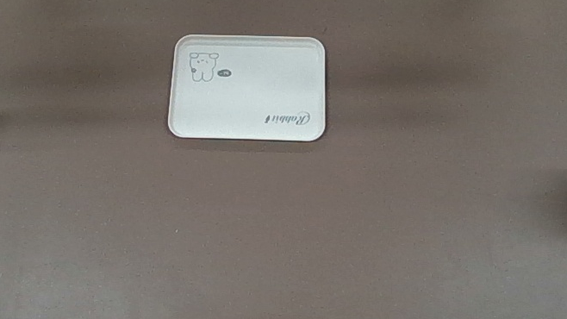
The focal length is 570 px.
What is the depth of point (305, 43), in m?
1.167
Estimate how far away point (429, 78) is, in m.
1.136
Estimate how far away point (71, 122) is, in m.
1.122
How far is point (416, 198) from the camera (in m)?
1.052
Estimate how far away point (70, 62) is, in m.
1.170
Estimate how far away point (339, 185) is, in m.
1.063
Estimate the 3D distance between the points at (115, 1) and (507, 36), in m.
0.827
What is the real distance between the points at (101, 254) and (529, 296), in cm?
76.3
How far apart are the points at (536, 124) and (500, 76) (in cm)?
11.5
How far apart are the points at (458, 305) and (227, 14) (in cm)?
71.1
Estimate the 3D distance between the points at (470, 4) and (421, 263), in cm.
55.0
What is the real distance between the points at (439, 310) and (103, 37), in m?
0.832
